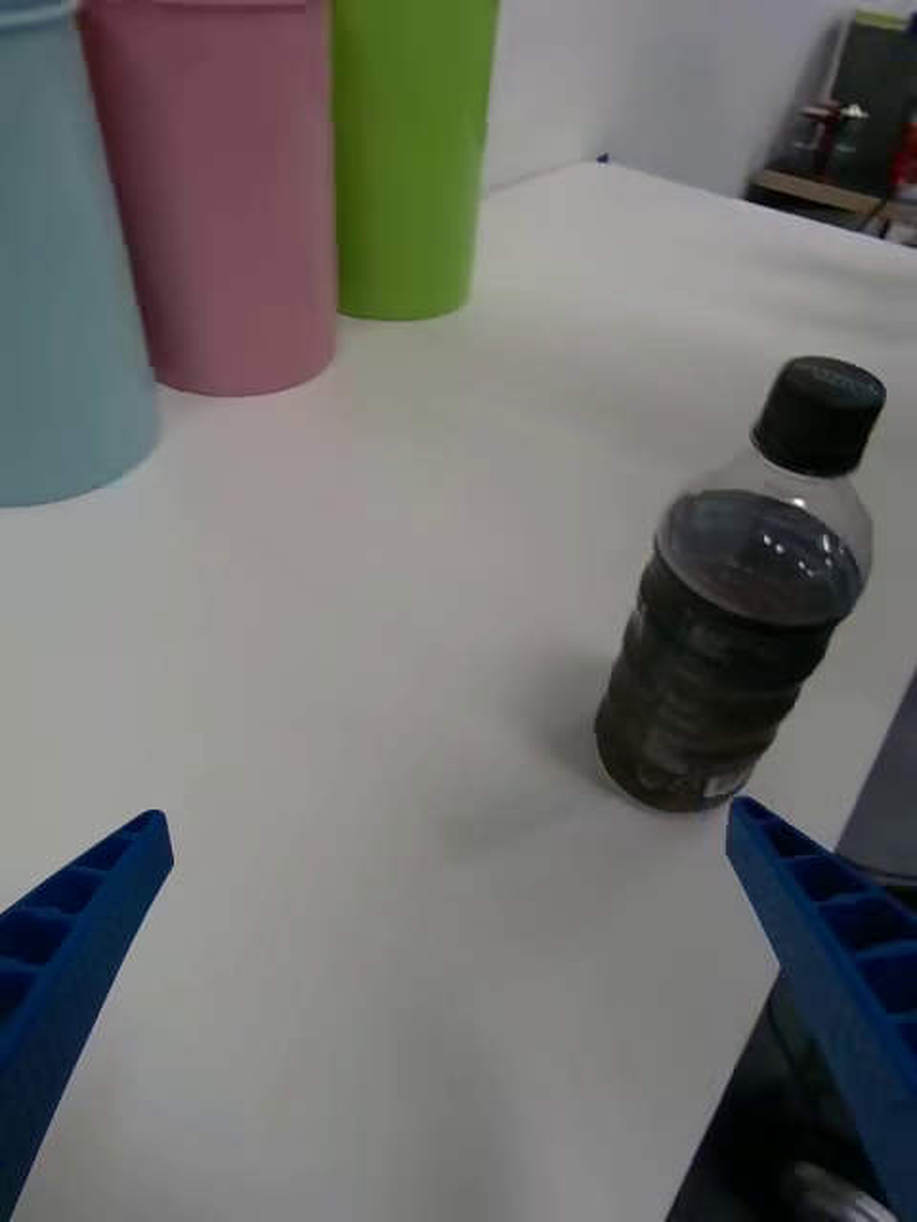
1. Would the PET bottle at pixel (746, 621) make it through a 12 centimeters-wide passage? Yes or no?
yes
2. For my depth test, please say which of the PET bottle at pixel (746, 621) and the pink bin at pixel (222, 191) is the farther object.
pink bin
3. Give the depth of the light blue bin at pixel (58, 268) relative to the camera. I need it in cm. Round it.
36
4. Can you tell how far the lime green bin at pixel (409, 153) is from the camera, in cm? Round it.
53
